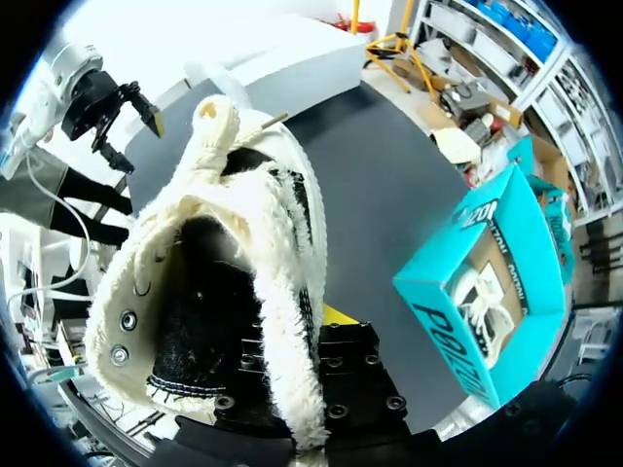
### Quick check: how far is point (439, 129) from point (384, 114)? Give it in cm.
105.7 centimetres.

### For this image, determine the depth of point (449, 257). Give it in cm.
21.7 centimetres.

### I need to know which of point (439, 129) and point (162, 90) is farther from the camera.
Point (439, 129).

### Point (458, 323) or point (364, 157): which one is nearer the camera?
Point (458, 323).

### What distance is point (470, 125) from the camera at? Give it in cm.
105.5 centimetres.

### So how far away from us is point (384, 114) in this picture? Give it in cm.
40.6 centimetres.

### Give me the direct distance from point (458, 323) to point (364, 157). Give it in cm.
33.4 centimetres.

